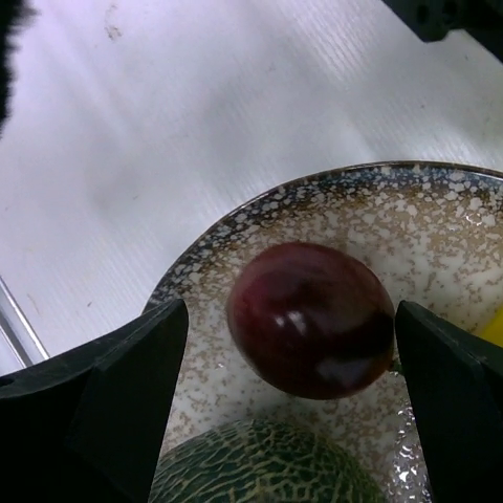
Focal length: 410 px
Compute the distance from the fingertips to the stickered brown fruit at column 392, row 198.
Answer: stickered brown fruit not found
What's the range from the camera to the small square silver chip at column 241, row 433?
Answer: not in this picture
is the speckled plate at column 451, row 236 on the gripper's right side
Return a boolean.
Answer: true
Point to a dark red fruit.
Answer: column 311, row 333
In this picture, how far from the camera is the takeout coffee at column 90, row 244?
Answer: no takeout coffee in this image
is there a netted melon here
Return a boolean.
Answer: true
